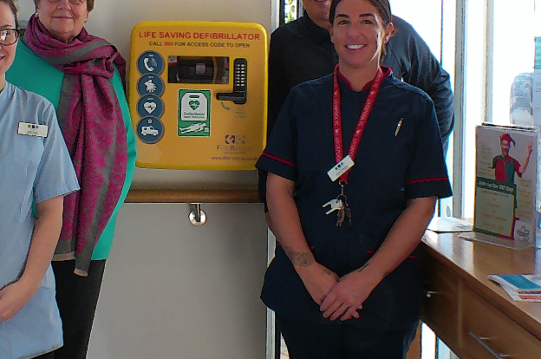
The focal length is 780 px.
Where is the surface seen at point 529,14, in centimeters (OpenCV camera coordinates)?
(83, -54, 263)

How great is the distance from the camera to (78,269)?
7.31 feet

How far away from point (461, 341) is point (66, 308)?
3.60 feet

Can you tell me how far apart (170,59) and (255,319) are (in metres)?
0.97

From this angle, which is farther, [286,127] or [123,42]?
[123,42]

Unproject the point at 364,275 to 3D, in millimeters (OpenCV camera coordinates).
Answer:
(235, 243, 2052)

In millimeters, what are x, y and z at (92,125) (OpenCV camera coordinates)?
(-525, -159, 2250)

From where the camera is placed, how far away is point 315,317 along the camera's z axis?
212 centimetres

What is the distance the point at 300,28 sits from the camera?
8.41 feet

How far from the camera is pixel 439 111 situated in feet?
8.47

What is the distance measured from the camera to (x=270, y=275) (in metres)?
2.25

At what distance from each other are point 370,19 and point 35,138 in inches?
36.0

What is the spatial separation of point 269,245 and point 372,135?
0.84 meters

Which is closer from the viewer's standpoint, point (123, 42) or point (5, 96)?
point (5, 96)

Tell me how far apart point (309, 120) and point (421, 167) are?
318 mm

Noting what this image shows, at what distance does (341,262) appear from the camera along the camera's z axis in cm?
211

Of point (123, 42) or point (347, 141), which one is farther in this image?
point (123, 42)

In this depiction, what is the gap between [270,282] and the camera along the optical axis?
2.24 m

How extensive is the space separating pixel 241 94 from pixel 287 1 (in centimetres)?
57

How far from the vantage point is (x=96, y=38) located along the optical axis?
2.30m

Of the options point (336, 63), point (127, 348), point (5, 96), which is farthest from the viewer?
point (127, 348)

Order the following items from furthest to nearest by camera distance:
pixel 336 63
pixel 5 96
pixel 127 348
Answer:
1. pixel 127 348
2. pixel 336 63
3. pixel 5 96

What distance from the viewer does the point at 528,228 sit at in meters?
2.27
